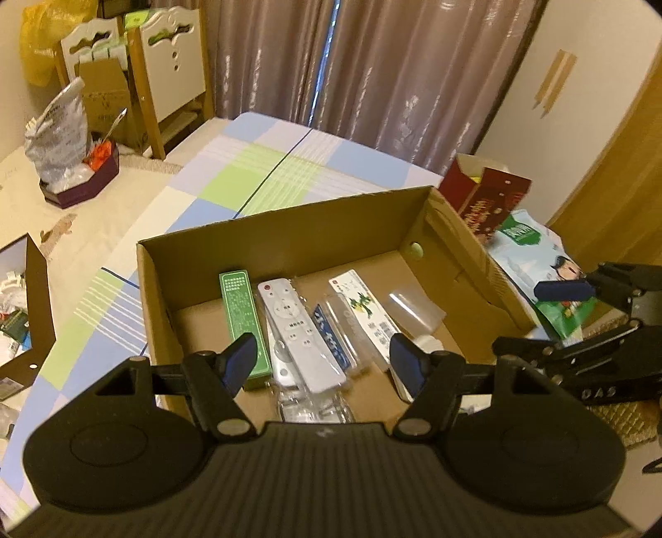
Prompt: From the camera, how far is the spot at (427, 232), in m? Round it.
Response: Approximately 0.38 meters.

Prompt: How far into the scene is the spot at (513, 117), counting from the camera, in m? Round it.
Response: Depth: 0.93 meters.

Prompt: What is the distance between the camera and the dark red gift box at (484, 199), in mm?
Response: That's 372 millimeters.

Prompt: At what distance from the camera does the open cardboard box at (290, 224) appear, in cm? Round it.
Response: 30 centimeters from the camera.

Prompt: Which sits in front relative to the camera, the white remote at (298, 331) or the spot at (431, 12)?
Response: Closer: the white remote at (298, 331)

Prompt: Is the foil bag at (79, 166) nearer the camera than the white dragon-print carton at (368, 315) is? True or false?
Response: False.

